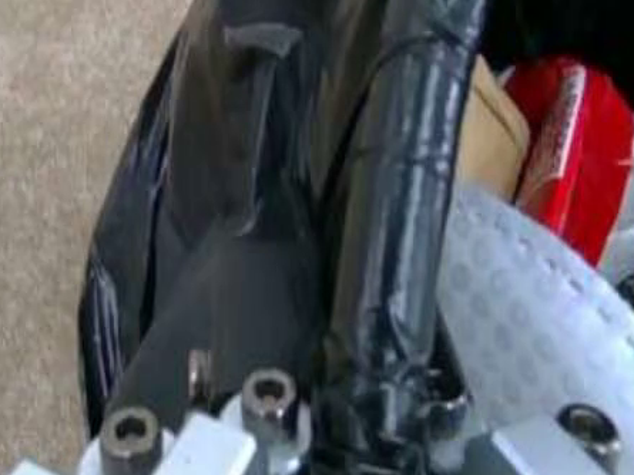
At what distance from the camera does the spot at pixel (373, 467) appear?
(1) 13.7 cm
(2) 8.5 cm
(2) 8.5 cm
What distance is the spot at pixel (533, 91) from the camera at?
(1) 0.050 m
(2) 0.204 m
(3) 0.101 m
(2) 0.204 m
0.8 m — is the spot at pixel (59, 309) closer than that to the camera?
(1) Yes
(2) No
(1) Yes
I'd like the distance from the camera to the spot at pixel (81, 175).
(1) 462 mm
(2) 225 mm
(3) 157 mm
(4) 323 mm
(1) 462 mm
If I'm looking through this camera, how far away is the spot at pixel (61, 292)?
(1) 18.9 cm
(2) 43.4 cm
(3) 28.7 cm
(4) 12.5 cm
(2) 43.4 cm
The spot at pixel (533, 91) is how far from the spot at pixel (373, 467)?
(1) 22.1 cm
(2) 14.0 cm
(2) 14.0 cm
